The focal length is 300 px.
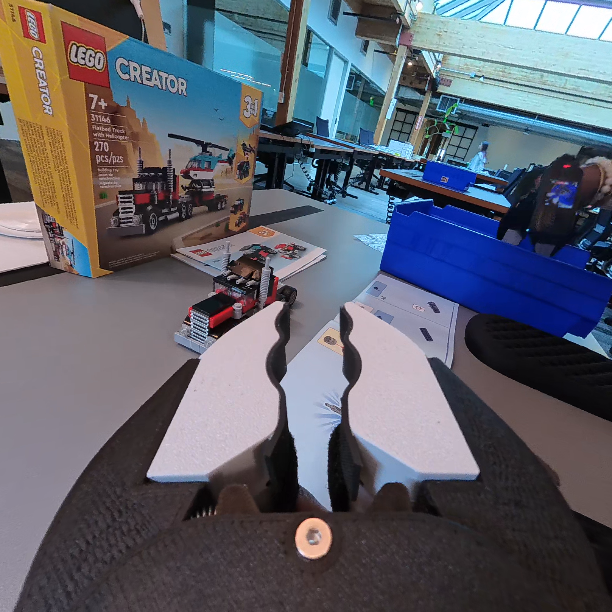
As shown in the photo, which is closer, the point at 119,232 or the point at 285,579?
the point at 285,579

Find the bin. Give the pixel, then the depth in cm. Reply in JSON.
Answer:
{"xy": [483, 271], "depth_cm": 40.7}

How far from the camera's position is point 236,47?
16.057 ft

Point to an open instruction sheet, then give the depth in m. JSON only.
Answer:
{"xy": [404, 320], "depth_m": 0.363}

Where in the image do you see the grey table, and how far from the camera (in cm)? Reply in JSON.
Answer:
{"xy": [52, 378], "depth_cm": 19.3}

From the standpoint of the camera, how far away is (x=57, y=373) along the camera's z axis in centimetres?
19.8

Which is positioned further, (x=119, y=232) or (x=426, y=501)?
(x=119, y=232)

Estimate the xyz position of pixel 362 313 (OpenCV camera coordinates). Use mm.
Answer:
(22, 4, 116)

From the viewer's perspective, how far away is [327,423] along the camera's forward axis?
0.666 ft

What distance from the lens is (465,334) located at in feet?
1.187

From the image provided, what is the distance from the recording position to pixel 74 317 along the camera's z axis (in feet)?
0.813

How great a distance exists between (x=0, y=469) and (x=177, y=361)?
0.104 meters

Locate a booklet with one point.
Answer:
(253, 250)

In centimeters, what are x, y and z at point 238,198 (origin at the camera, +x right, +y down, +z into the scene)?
(-9.6, -15.2, 46.0)

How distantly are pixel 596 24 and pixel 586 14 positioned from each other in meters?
0.213

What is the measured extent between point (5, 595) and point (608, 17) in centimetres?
827.4

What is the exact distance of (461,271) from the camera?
424 millimetres

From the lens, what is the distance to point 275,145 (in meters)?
2.720

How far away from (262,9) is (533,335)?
6.374 meters

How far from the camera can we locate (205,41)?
4.712 m

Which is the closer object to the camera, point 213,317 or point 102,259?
point 213,317
